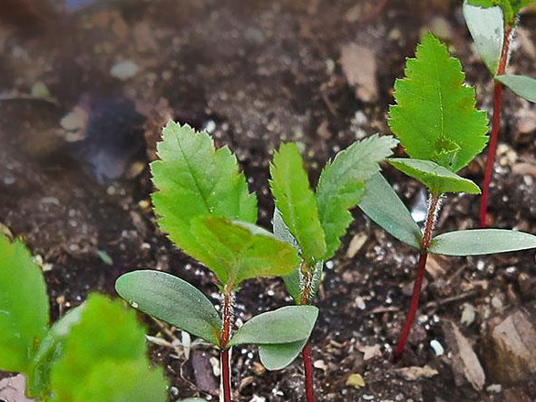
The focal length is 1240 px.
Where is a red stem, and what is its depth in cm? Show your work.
Location: (494, 128)
Opposite edges: (481, 225), (509, 27)
Size in the image = √((509 - 481)² + (225 - 27)²) = 200 px
Physical size ≈ 3.7 cm
Distance from the camera = focal length × physical size / size in the image = 1240 × 3.7 / 200 = 22.9 cm
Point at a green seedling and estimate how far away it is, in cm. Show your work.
Location: (436, 163)
Opposite edges: (401, 353), (428, 34)
Size in the image = √((428 - 401)² + (353 - 34)²) = 320 px
Physical size ≈ 4.7 cm
Distance from the camera = focal length × physical size / size in the image = 1240 × 4.7 / 320 = 18.2 cm
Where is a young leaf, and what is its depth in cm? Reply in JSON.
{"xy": [4, 303], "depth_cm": 16.5}
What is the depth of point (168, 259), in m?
0.24
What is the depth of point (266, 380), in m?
0.22
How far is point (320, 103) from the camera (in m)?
0.26
